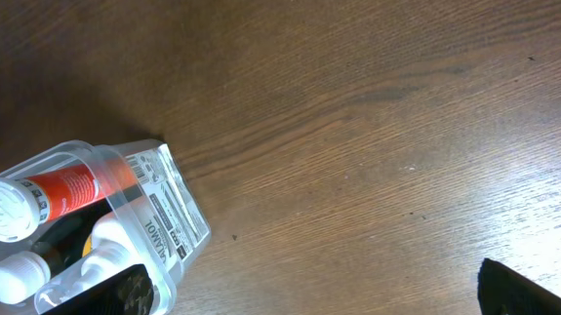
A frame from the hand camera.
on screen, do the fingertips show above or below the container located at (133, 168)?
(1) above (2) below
(2)
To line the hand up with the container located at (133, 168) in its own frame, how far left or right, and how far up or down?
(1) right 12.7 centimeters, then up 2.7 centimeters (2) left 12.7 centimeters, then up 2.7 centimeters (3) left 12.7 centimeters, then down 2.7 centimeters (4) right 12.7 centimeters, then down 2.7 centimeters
(3)
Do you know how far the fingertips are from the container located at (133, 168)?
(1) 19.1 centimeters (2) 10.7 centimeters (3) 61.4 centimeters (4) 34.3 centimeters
(1)
